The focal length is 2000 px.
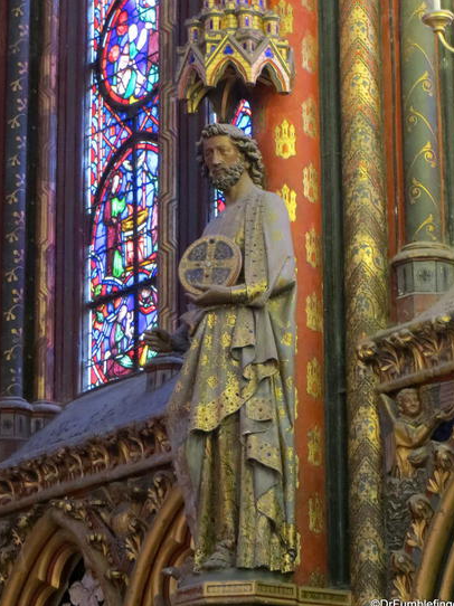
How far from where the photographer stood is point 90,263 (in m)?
13.0

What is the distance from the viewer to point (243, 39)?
9.10 metres

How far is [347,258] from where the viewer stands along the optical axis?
903 centimetres

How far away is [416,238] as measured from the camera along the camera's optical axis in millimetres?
8951

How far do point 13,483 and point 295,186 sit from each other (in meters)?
3.44

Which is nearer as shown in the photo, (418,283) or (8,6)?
(418,283)

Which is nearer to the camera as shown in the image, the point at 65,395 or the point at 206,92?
the point at 206,92

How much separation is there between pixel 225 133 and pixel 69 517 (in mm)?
3137

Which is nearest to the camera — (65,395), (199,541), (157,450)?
(199,541)

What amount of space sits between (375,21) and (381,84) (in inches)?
12.0

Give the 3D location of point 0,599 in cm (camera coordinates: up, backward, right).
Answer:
(-171, -1153, -130)

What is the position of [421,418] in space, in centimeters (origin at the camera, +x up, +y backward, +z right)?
(-49, -853, 83)

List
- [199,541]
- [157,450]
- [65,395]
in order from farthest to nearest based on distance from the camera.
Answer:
1. [65,395]
2. [157,450]
3. [199,541]

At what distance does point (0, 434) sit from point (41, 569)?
135 centimetres

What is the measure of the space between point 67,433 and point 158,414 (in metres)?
1.40

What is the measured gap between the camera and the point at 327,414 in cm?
886

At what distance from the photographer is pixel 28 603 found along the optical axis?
37.5 ft

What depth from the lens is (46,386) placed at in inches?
498

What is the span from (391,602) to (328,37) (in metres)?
2.72

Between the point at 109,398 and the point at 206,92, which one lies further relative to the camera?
the point at 109,398

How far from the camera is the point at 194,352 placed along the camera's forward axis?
27.9 feet

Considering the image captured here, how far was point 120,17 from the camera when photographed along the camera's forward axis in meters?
13.4

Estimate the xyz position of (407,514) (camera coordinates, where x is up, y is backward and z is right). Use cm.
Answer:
(-89, -847, 76)
